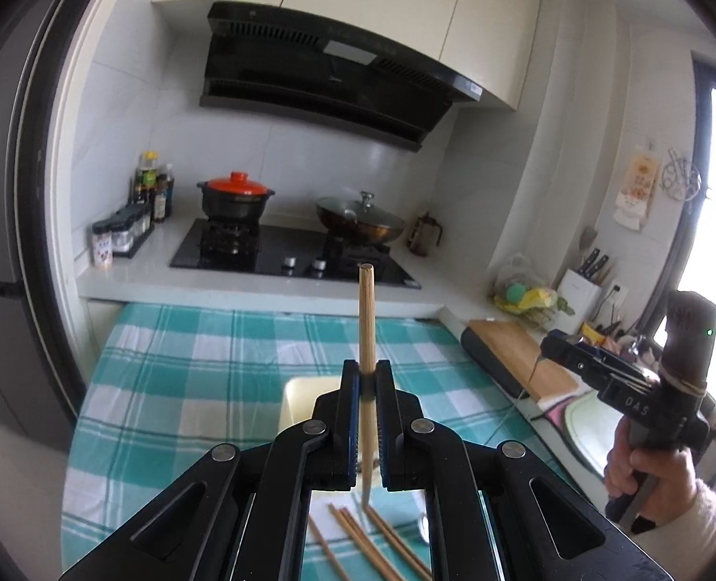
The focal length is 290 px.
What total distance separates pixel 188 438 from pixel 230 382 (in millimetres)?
143

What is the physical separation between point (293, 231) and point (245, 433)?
33.62 inches

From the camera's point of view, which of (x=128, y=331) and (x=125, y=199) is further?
(x=125, y=199)

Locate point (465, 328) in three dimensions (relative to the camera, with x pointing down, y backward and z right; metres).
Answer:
(0.104, -0.767, 0.296)

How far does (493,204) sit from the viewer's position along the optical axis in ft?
3.19

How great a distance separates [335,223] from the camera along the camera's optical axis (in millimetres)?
884

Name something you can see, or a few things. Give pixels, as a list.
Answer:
- single wooden chopstick (365, 312)

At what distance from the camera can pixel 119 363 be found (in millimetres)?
398

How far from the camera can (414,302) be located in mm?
834

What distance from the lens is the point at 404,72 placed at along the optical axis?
0.76m

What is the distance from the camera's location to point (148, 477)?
0.26 m

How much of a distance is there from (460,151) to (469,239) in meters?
0.42

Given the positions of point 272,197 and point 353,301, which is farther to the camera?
point 272,197

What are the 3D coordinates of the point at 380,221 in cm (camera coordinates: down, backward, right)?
(-21.7, -90.1, 6.9)

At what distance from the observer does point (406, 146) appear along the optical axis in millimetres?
1087

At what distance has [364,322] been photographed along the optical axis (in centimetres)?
13.8

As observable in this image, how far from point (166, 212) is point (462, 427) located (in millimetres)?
1152

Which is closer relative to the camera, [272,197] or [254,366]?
[254,366]
